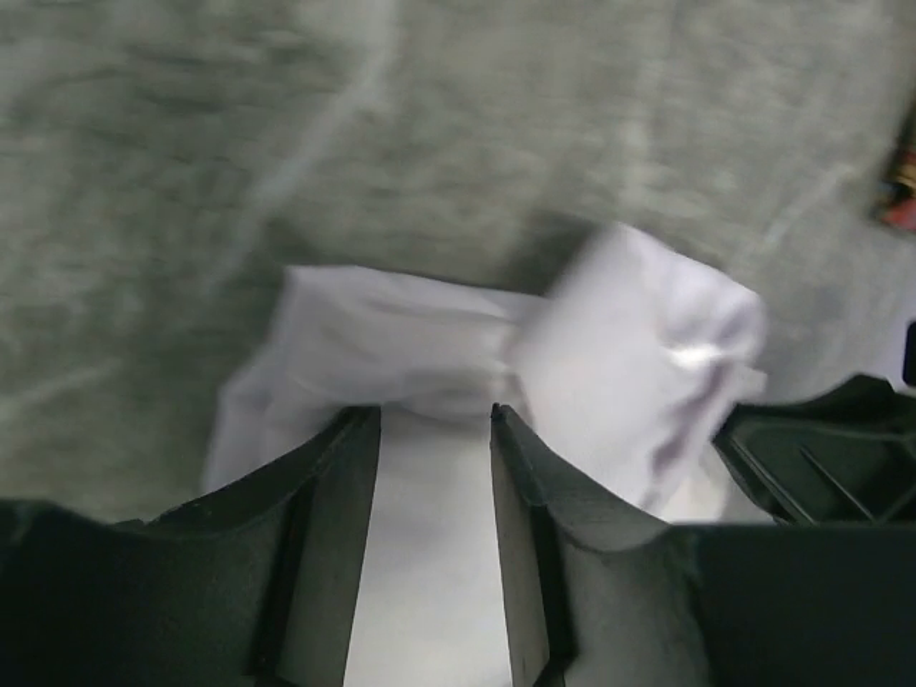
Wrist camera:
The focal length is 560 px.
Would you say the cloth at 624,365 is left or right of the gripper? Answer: right
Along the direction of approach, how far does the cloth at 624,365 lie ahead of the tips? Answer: 4.4 cm
